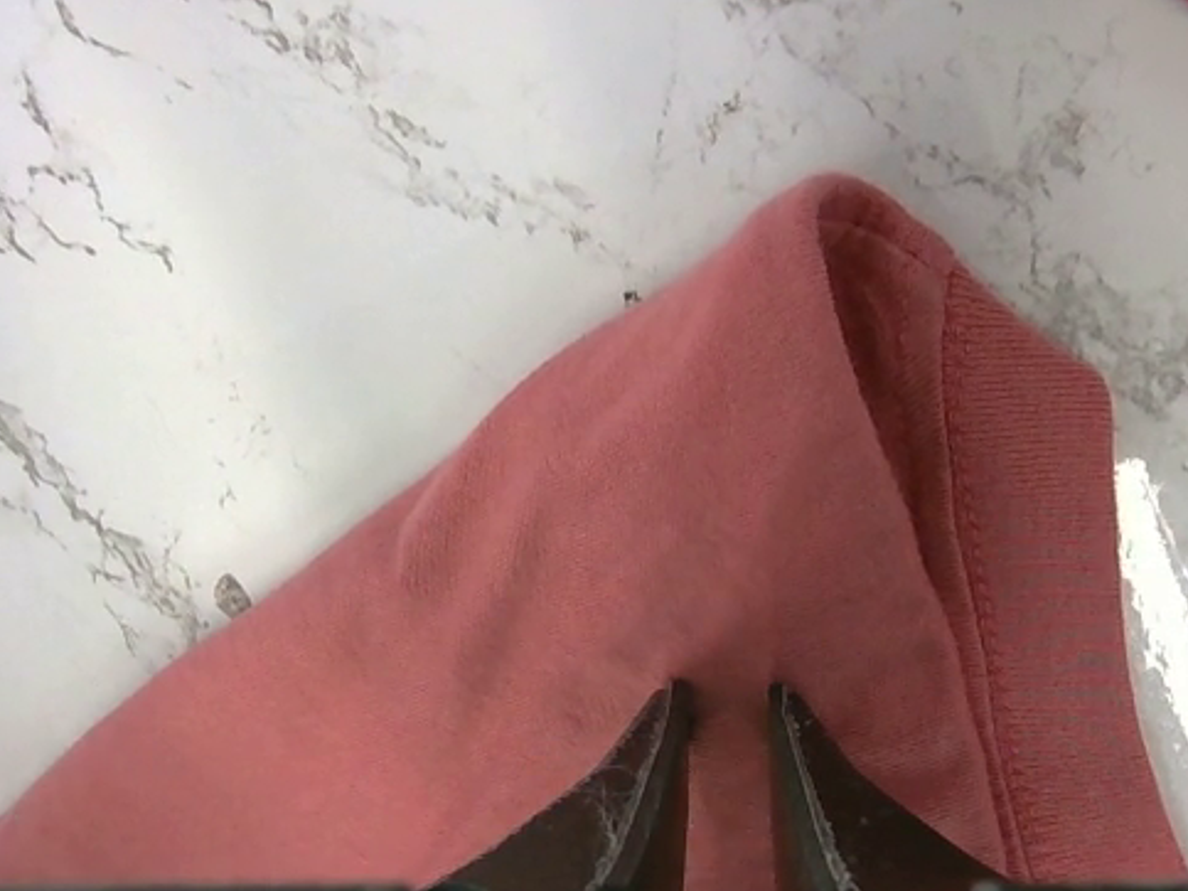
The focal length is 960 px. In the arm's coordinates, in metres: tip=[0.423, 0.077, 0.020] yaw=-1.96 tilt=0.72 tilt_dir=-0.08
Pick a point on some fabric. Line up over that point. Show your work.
Fabric: pixel (817, 468)
Spot straight below the gripper: (728, 712)
Offset right in the image ≈ 0.015 m
Offset up in the image ≈ 0.038 m
Image right, in the arm's axes = (cos(yaw), sin(yaw)) = (cos(-1.96), sin(-1.96)) = (-0.379, -0.925)
Image up, in the arm's axes = (-sin(yaw), cos(yaw)) = (0.925, -0.379)
Move = offset right * image right + offset up * image up = 0.015 * (-0.379, -0.925) + 0.038 * (0.925, -0.379) = (0.029, -0.028) m
Target = tip + move = (0.423, 0.077) + (0.029, -0.028) = (0.452, 0.049) m
Distance to move = sqrt(0.029^2 + (-0.028)^2) = 0.040 m
Lined up already (within 0.02 m)? 0.040 >= 0.02, so no
